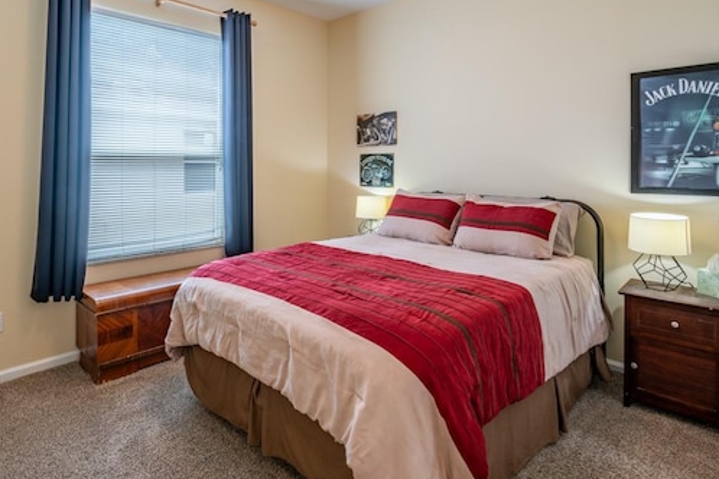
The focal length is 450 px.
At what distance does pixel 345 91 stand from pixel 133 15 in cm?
201

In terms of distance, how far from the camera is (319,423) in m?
1.66

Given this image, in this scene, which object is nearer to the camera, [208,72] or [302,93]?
[208,72]

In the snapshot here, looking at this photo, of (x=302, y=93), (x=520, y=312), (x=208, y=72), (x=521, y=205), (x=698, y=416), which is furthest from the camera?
(x=302, y=93)

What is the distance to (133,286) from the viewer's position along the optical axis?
2.94 m

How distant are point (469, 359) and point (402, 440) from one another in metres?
0.41

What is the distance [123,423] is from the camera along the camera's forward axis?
229 cm

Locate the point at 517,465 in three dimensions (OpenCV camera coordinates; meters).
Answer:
(0.66, 0.95, 2.03)

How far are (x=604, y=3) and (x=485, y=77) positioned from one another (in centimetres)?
83

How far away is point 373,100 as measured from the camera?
13.7ft

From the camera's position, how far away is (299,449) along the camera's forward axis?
1.84m

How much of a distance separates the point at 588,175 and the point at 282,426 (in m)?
2.45

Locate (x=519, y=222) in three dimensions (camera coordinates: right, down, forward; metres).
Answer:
(0.96, -0.11, 2.87)

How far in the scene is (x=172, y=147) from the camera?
132 inches

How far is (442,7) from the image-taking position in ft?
11.9

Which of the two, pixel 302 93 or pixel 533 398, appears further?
pixel 302 93

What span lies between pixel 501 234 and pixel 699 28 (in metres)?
1.52

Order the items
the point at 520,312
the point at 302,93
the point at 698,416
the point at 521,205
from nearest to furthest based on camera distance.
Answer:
1. the point at 520,312
2. the point at 698,416
3. the point at 521,205
4. the point at 302,93

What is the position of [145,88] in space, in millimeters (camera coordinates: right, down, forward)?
(-1565, -1101, 3138)

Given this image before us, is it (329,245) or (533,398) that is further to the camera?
(329,245)

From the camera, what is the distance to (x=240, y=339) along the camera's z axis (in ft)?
6.54

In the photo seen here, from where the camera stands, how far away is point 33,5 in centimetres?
254

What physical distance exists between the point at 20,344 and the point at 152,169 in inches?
56.1
